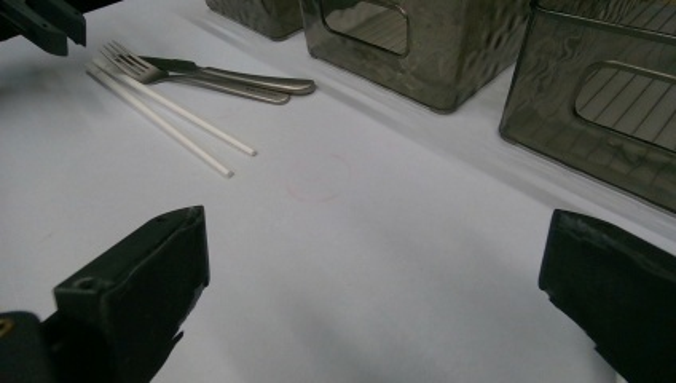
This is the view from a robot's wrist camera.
[request] What's the camera's distance to the spot at pixel (29, 118)? Use cm. Answer in JSON.
[reply] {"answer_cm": 30}
[request] Estimate the distance that separates the spot at pixel (611, 238) and the spot at pixel (509, 42). Use cm. Answer in JSON.
[reply] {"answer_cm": 21}
[request] distance camera the spot at pixel (611, 238)
Use cm. Answer in JSON.
[reply] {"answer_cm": 7}
[request] How far away does the spot at pixel (659, 359) sit from the point where this was shot? Use cm. Answer in JSON.
[reply] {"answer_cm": 6}
